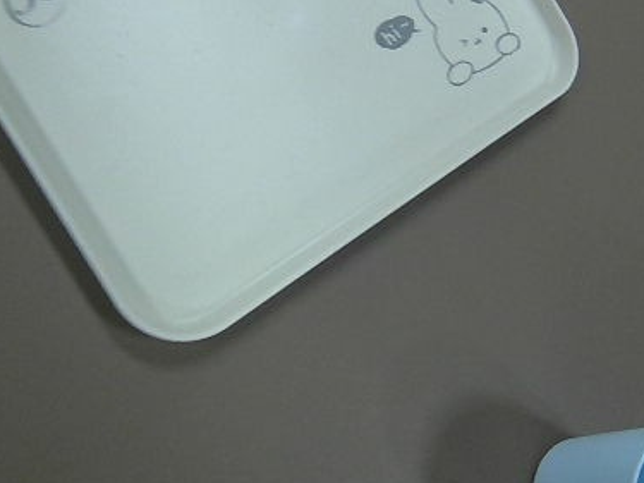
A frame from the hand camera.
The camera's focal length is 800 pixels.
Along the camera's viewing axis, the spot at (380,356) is 39.5 cm out.
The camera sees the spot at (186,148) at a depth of 37.5 cm.
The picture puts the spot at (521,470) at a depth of 41.5 cm.
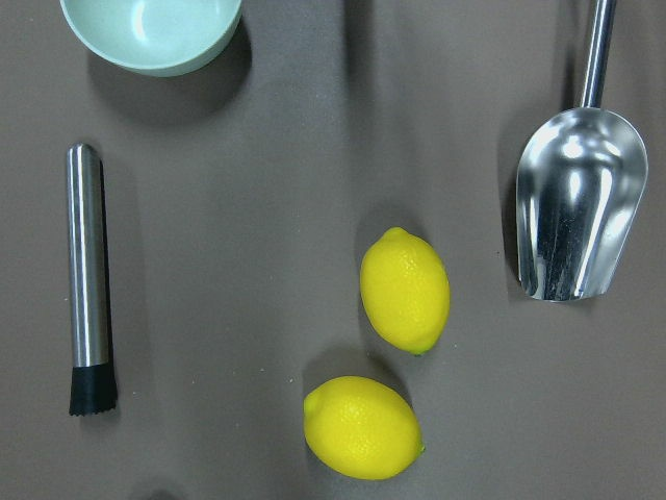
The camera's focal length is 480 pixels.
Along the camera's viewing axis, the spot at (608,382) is 38.6 cm out.
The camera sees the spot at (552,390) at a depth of 38.5 cm.
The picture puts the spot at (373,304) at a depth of 34.0 cm.
